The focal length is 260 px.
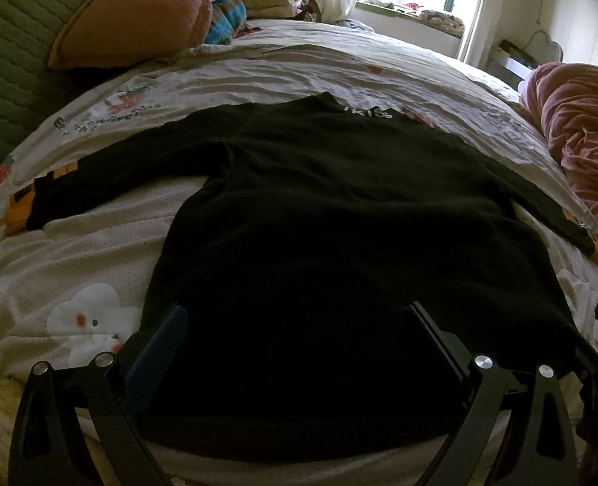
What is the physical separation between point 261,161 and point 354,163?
11.2 centimetres

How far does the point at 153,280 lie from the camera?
0.166 meters

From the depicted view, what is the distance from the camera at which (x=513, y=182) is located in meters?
0.341

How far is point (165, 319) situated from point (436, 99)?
70.0 centimetres

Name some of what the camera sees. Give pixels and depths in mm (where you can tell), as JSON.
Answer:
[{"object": "black long-sleeved sweater", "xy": [327, 227], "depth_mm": 214}, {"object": "pink pillow", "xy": [136, 18]}, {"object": "white printed quilt", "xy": [80, 261], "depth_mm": 168}]

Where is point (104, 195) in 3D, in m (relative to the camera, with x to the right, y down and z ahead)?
(-0.216, -0.051, 0.229)

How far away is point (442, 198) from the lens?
27.6cm

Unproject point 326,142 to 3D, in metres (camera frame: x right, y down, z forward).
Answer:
(0.037, -0.131, 0.325)

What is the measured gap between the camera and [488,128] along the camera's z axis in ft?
1.576

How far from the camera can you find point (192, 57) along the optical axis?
49.1 cm

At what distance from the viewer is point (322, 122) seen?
355 mm

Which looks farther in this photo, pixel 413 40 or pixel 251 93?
pixel 413 40

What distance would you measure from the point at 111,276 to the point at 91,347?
0.060m

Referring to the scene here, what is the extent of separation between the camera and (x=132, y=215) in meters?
0.214

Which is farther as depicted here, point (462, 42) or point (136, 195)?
point (462, 42)

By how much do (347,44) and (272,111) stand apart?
83.8 cm

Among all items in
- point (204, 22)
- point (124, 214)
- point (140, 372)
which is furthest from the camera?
point (204, 22)

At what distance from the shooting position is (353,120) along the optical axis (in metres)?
0.366
